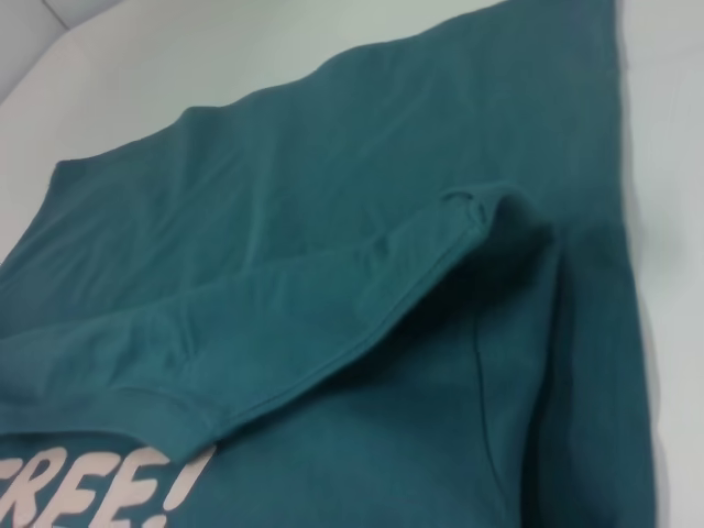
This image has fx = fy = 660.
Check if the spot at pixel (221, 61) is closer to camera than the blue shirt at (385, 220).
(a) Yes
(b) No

b

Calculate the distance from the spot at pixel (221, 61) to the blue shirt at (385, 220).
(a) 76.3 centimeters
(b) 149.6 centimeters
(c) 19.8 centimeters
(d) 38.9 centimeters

d

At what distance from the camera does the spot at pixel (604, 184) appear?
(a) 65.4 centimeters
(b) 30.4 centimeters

b

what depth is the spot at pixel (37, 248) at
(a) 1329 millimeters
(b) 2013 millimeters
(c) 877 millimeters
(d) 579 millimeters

d

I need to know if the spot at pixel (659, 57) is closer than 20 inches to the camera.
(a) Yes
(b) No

a

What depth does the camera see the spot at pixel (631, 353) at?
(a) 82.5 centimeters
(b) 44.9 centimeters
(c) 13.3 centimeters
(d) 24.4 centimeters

d

